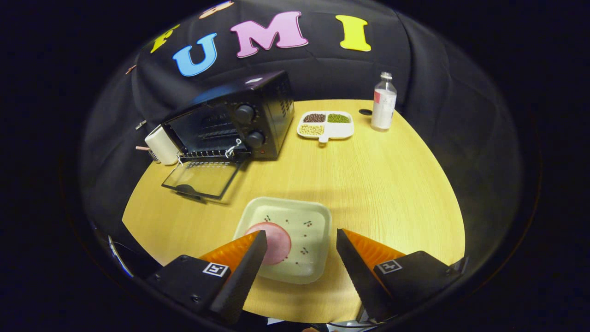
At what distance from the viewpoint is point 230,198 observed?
0.294 metres

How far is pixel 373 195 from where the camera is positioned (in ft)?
0.819

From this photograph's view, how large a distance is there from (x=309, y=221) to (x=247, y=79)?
410 millimetres

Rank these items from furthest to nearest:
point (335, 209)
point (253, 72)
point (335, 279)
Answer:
1. point (253, 72)
2. point (335, 209)
3. point (335, 279)

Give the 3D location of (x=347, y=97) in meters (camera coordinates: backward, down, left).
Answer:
(-0.694, -0.458, -0.262)

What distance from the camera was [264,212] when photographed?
0.257 m

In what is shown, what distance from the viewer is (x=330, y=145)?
14.29 inches

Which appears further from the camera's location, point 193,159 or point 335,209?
point 193,159

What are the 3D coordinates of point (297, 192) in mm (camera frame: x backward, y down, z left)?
(-282, 43, 2)

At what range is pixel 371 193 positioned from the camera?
0.253m

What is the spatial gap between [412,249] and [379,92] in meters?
0.401

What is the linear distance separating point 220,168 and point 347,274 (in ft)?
1.281

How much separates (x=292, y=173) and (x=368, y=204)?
0.168 m

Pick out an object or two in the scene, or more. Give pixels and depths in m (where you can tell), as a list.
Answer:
- clear bottle (383, 103)
- divided tray (341, 132): 0.372 m
- toaster oven (239, 120): 0.245 m
- square cream plate (313, 230): 0.221 m
- pink food slice (276, 240): 0.211 m
- white cylinder (161, 145)

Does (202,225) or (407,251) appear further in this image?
(202,225)

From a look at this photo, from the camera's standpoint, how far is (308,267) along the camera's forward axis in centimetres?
17.8

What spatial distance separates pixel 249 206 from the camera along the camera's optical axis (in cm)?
25.1

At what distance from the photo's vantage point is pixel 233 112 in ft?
0.794
